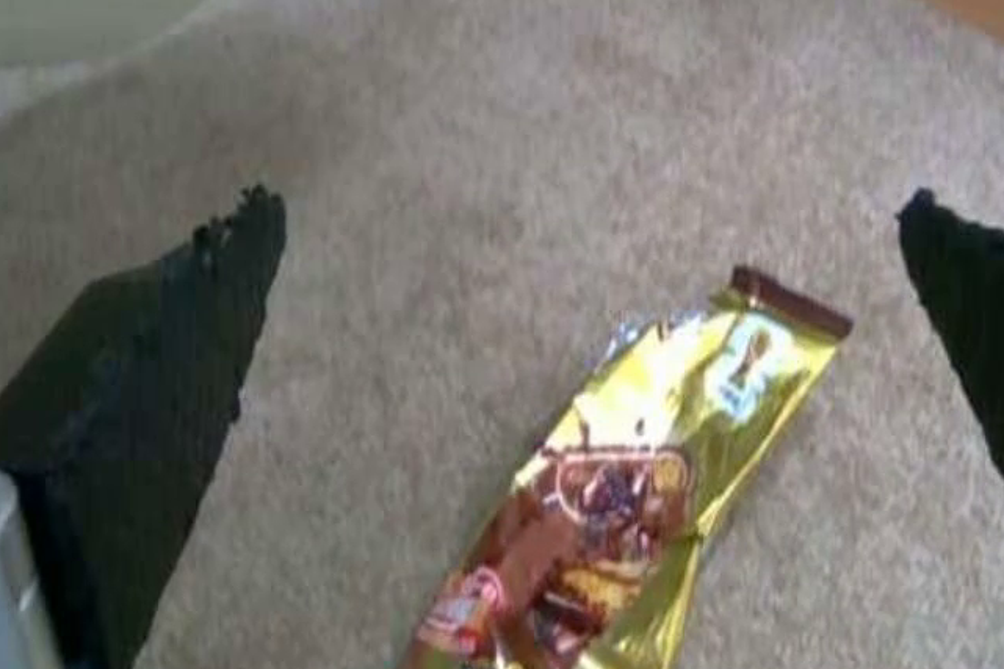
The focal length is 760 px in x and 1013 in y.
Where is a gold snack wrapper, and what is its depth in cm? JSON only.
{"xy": [628, 491], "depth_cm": 26.3}
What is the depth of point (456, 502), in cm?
26.5
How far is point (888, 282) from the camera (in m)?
0.356
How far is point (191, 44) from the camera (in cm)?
40.4
